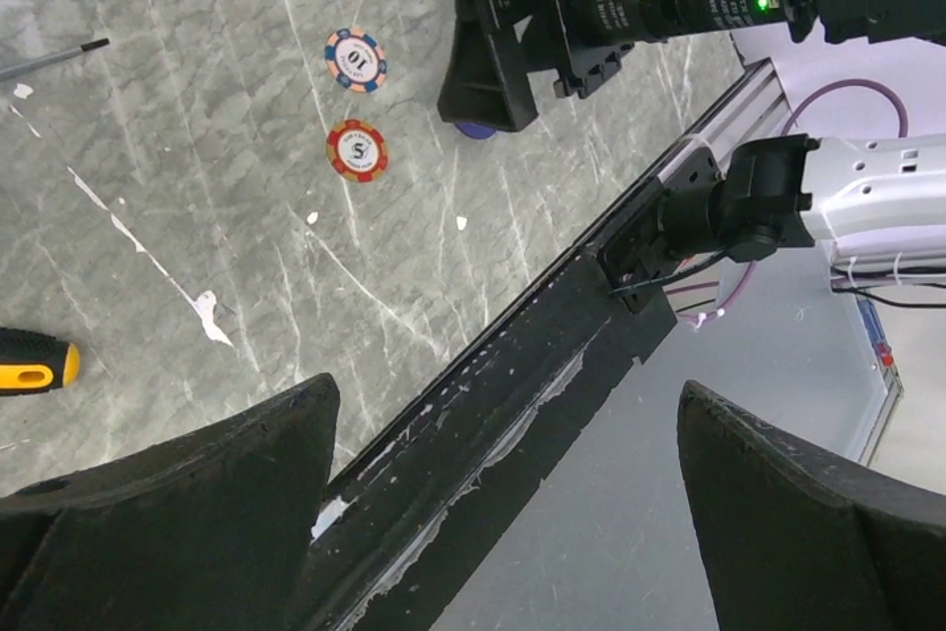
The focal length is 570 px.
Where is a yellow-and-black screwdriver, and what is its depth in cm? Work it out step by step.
Location: (23, 363)
Opposite edges: (25, 331), (25, 393)
Size in pixels = 393 - 331 = 62 px
Physical size ≈ 2.7 cm
Distance = focal length * physical size / size in pixels = 570 * 2.7 / 62 = 24.8 cm
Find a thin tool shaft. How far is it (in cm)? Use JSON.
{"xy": [27, 66], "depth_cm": 27.0}
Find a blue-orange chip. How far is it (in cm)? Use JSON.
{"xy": [355, 53], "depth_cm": 36.7}
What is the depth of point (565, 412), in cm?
46.8
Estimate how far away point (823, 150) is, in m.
0.41
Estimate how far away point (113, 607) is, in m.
0.07
